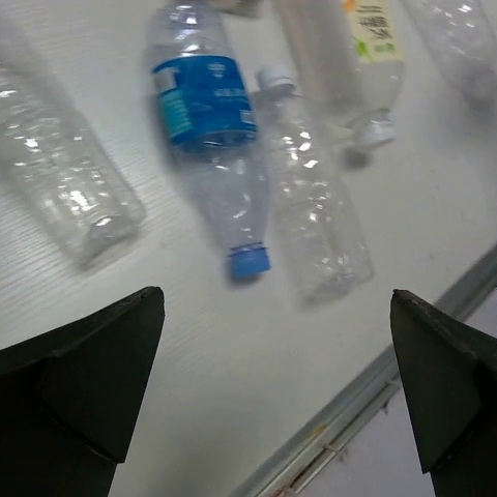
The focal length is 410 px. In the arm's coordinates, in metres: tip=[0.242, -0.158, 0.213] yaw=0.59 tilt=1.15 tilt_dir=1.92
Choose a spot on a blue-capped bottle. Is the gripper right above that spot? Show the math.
Blue-capped bottle: pixel (204, 97)
Spot straight below the gripper: (166, 318)
Offset right in the picture ≈ 0.007 m
Offset up in the picture ≈ 0.169 m
Picture right, in the arm's axes = (cos(yaw), sin(yaw)) = (cos(0.59), sin(0.59)) = (0.831, 0.556)
Picture up, in the arm's axes = (-sin(yaw), cos(yaw)) = (-0.556, 0.831)
Move = offset right × picture right + offset up × picture up = 0.007 × (0.831, 0.556) + 0.169 × (-0.556, 0.831) = (-0.088, 0.144) m
Goal = tip + move = (0.242, -0.158) + (-0.088, 0.144) = (0.154, -0.014) m
Distance to move = √((-0.088)² + 0.144²) = 0.169 m
Lined up (within 0.02 m)? 0.169 ≥ 0.02, so no
